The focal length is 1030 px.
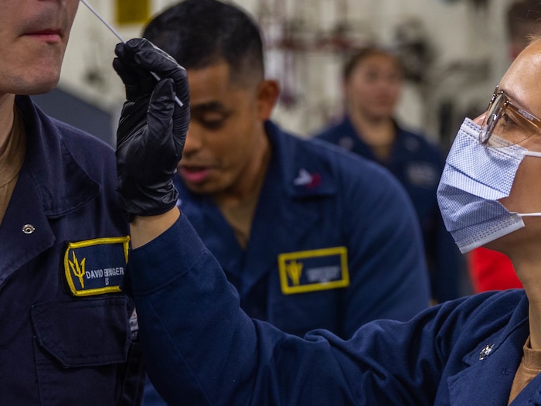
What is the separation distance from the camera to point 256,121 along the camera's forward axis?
2.44 meters

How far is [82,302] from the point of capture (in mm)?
1494

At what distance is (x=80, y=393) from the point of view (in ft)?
4.80

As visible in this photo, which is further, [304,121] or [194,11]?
[304,121]

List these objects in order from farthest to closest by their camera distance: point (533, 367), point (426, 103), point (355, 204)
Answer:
point (426, 103) > point (355, 204) > point (533, 367)

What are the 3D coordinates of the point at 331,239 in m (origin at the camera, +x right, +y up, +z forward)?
(0.14, -0.08, 2.36)

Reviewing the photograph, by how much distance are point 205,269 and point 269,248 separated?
2.24 ft

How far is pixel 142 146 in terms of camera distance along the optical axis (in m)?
1.54

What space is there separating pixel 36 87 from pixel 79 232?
24cm

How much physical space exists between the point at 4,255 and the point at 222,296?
404 millimetres

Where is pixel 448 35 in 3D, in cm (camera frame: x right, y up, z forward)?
(122, 114, 706)

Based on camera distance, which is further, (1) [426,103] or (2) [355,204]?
(1) [426,103]

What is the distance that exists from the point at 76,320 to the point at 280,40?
18.1ft

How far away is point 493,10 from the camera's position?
6.26m

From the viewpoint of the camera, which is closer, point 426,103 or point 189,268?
point 189,268

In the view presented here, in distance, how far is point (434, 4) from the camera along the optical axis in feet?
23.3

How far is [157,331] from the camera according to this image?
1.62 m

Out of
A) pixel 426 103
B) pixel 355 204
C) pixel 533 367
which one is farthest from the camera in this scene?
pixel 426 103

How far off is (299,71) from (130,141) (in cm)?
564

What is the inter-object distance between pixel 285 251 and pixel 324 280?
4.3 inches

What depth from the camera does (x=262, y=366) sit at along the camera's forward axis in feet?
5.64

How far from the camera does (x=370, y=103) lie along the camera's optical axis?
4.71 meters

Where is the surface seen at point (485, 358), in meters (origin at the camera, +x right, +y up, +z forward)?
(0.32, -0.23, 1.58)
